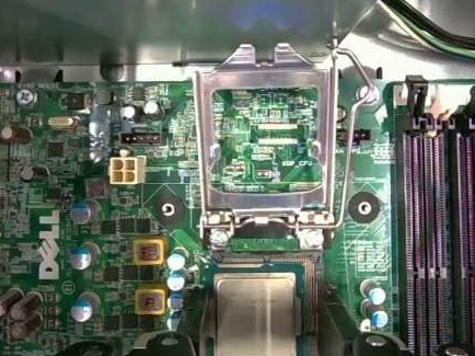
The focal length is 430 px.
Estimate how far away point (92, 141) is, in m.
0.17
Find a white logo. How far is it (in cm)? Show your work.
Pixel: (48, 251)
Edges: (48, 279), (49, 216)
Size in pixels = sqrt((49 - 48)**2 + (279 - 216)**2) = 63 px
True size ~ 2.4 cm
Distance from the camera = focal length * true size / size in pixels = 430 * 2.4 / 63 = 16.4 cm
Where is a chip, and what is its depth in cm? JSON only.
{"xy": [56, 148], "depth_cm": 16.9}
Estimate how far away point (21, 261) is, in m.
0.17
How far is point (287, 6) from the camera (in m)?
0.11
